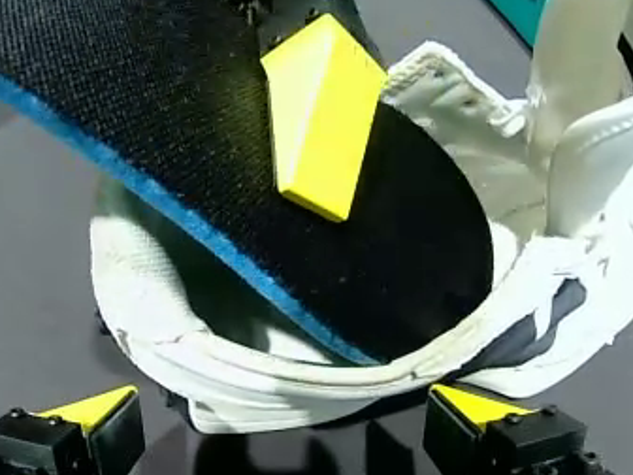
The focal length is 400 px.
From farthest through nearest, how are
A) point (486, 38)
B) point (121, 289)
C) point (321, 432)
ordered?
1. point (486, 38)
2. point (321, 432)
3. point (121, 289)

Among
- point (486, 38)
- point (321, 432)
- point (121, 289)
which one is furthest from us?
point (486, 38)

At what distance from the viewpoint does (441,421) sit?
104 millimetres

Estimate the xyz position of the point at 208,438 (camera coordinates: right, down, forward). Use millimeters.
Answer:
(-49, 93, 163)

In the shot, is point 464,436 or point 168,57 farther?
point 464,436

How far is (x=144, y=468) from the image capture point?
0.502 feet

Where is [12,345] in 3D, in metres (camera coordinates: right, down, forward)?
(-0.179, 0.064, 0.180)

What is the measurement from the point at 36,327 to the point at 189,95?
201 mm

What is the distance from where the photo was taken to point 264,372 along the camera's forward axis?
0.283 ft

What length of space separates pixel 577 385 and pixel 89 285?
0.921ft

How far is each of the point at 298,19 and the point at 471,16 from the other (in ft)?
1.265

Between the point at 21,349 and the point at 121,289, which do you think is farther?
the point at 21,349

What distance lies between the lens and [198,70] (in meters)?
0.069

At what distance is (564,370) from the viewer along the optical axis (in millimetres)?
162

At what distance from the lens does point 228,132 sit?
2.80 inches

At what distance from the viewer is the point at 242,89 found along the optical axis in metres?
0.077

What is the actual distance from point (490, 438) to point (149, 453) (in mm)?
154

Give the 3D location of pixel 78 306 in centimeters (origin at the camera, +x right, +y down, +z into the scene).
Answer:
(-13.4, 3.8, 19.5)

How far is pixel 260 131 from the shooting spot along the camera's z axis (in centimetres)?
7.8

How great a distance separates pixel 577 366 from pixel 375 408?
0.105 meters

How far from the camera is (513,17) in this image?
35.1cm

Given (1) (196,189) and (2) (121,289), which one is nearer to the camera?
(1) (196,189)
